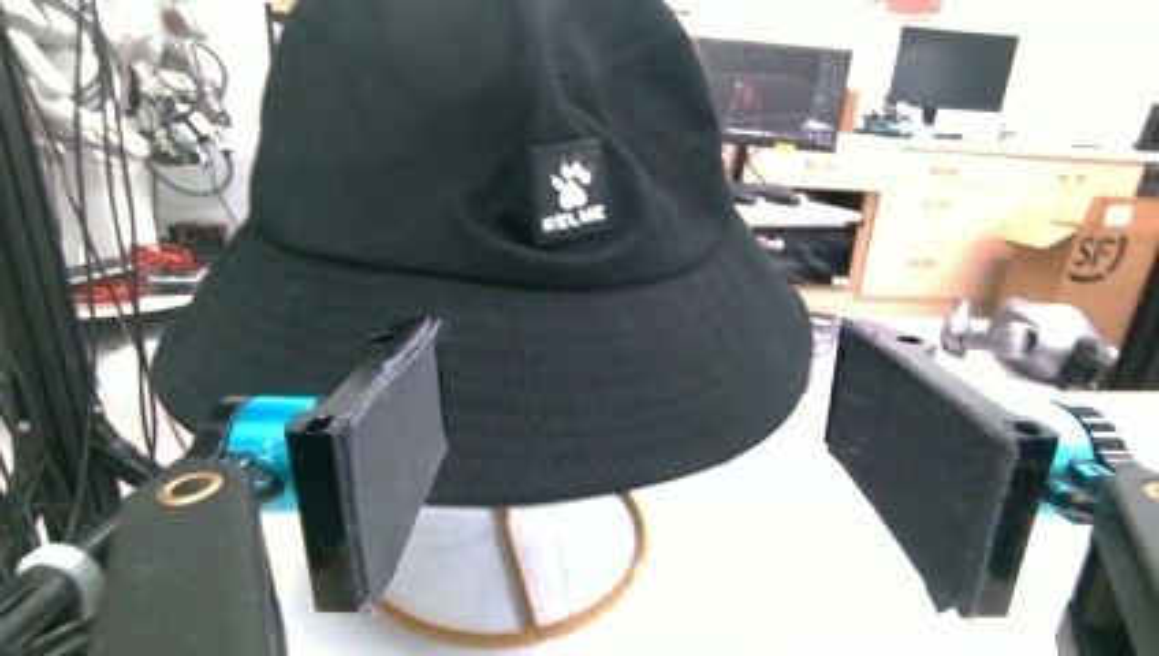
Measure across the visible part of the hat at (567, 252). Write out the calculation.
Real span ≈ 22.6 cm
Endpoints: (225, 252), (764, 252)
Apparent span = 764 − 225 = 539 px
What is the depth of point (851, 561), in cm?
31.3
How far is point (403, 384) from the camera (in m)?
0.086
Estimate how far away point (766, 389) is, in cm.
22.0
